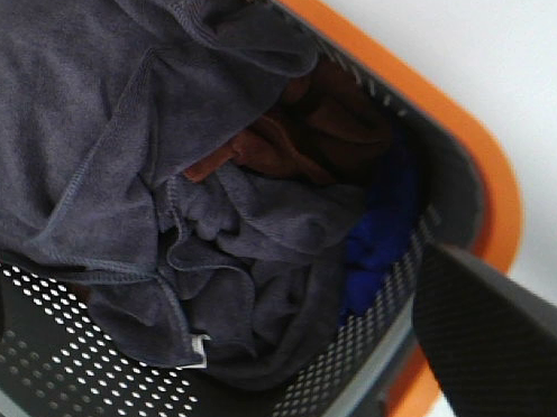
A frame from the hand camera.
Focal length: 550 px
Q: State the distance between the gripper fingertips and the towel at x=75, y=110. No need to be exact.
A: Estimated at 0.26 metres.
